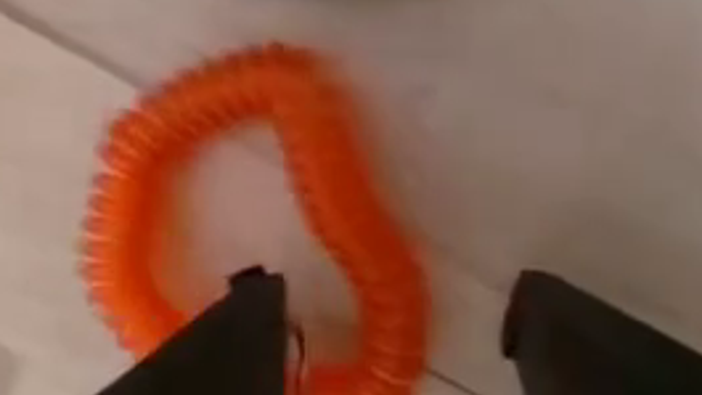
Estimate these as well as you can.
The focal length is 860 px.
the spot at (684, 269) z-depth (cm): 10.0
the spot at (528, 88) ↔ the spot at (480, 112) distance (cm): 0.6
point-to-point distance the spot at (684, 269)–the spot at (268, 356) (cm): 4.9
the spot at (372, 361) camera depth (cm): 10.7
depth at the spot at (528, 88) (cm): 10.2
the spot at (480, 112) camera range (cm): 10.4
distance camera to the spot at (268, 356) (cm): 8.9
